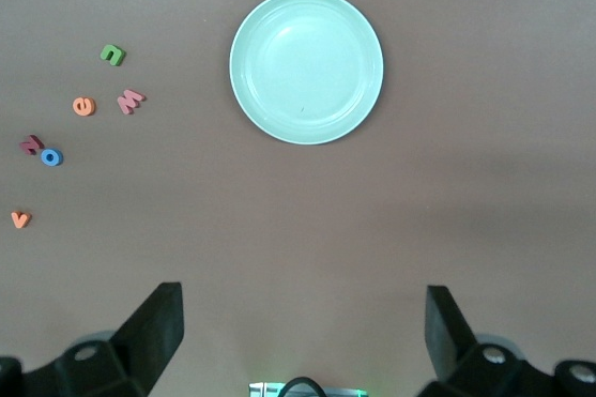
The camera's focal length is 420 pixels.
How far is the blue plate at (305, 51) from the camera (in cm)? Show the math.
Real size ≈ 19.7 cm
Edge pixels: (230, 66), (382, 66)
Size in pixels = 382 − 230 = 152 px
Distance from the camera = focal length × real size / size in pixels = 420 × 19.7 / 152 = 54.4 cm
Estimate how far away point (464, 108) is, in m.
0.569
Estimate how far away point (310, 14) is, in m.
0.537
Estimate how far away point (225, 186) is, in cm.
60.0
